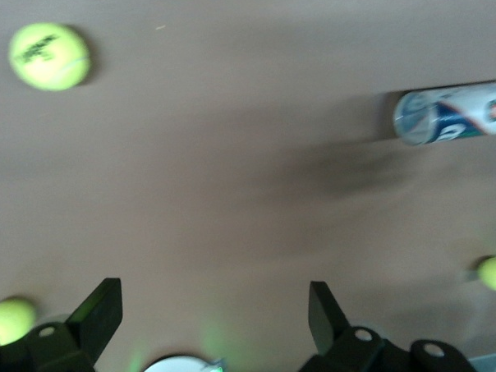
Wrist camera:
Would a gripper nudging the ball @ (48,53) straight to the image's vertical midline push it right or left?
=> right
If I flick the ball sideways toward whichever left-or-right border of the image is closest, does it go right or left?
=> left
